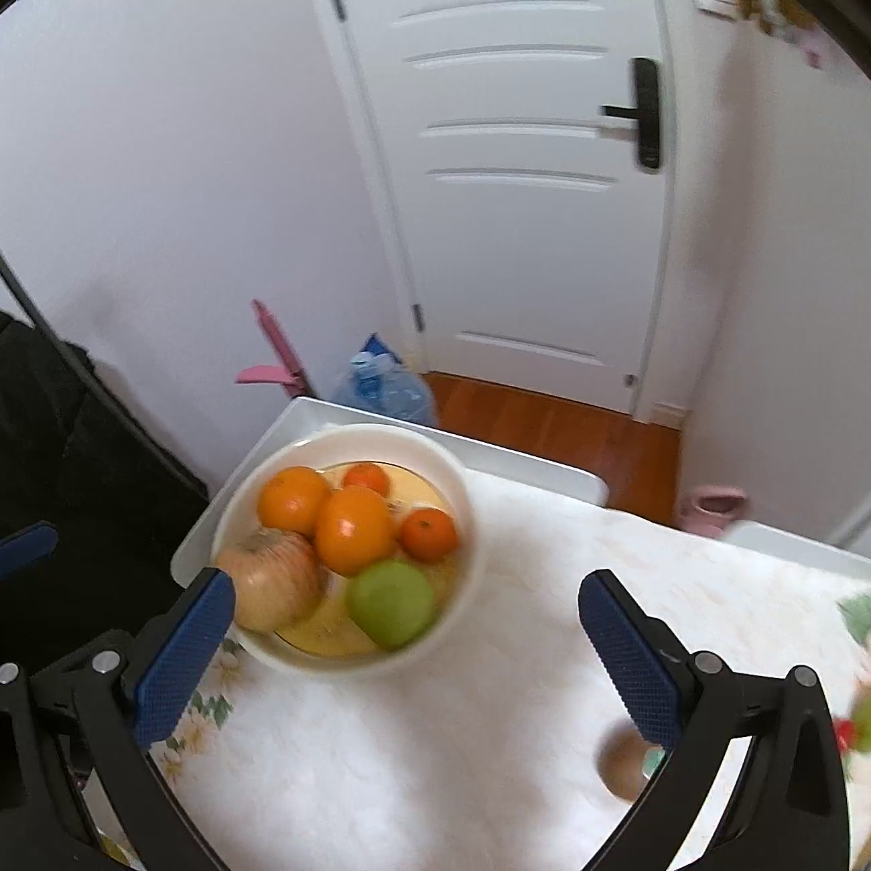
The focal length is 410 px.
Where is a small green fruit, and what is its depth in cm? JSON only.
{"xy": [388, 600], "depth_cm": 22.0}
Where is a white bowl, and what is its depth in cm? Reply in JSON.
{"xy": [377, 443], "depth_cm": 32.9}
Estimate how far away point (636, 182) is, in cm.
66.7
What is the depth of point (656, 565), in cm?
23.9
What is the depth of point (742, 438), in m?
0.584
